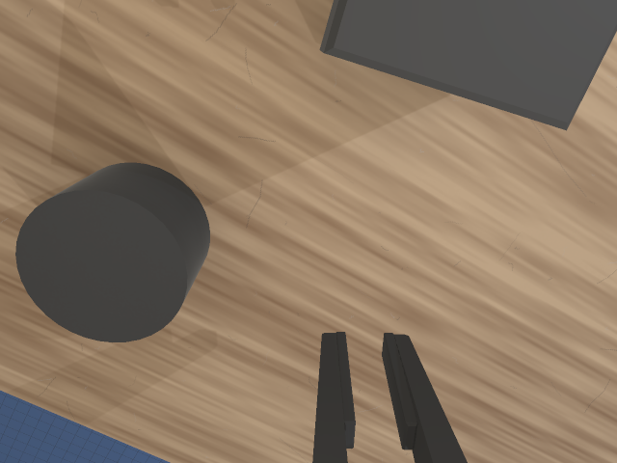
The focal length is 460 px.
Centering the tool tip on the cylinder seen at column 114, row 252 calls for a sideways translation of 6.9 cm left.
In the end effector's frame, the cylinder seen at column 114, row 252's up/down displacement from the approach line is 1.6 cm up.
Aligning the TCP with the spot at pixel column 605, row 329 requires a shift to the right.
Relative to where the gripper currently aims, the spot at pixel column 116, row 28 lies 7.2 cm left and 7.4 cm up.
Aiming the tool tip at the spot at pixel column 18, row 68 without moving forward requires 10.4 cm left and 6.3 cm up.
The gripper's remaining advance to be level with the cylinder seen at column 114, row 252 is 2.0 cm.
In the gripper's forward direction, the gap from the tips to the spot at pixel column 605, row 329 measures 5.0 cm.
